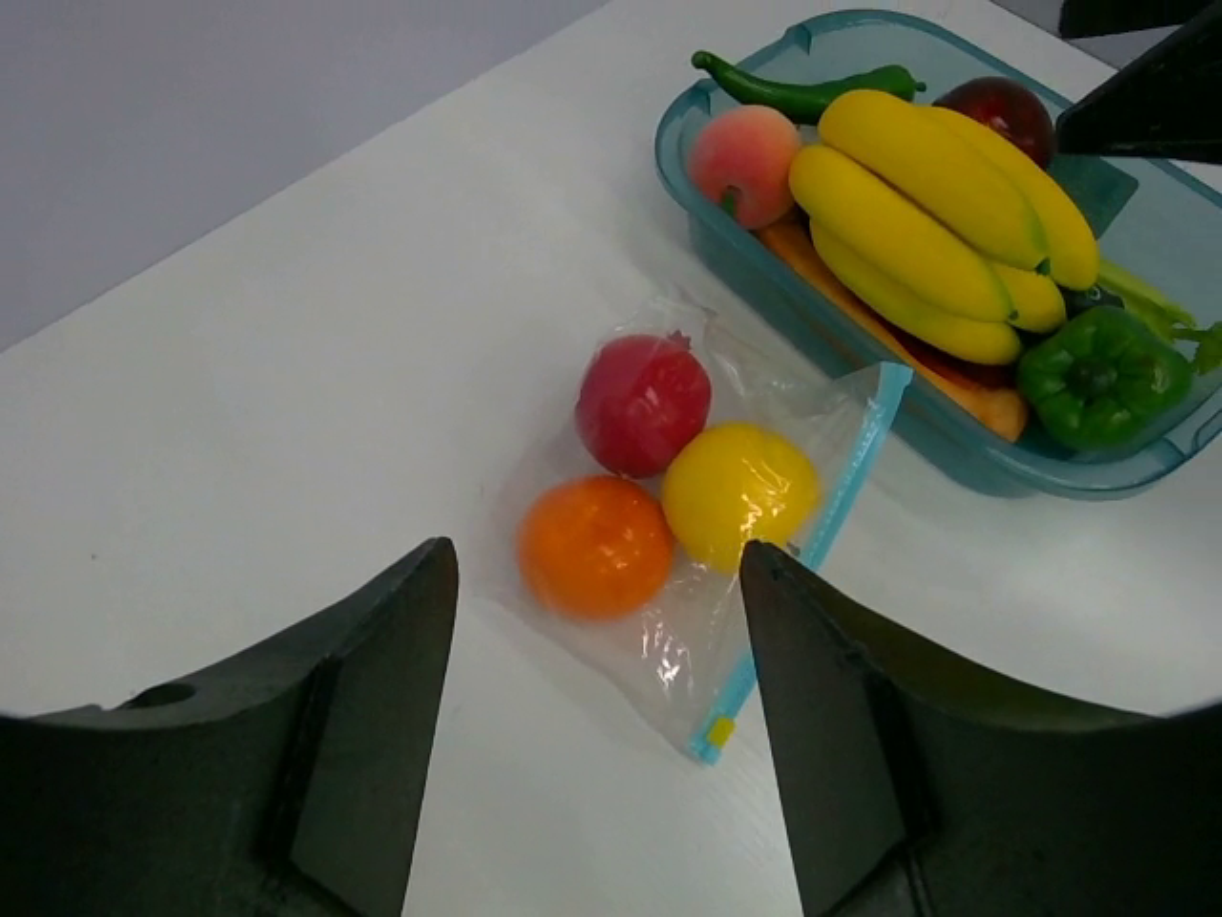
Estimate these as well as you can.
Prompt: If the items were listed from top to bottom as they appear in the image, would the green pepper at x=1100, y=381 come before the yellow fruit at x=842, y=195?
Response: no

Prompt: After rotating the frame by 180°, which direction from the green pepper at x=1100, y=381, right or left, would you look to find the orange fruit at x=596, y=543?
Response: right

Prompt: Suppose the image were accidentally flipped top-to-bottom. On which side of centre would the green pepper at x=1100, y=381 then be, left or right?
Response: right

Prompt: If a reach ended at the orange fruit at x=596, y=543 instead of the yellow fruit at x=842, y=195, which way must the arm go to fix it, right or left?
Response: right

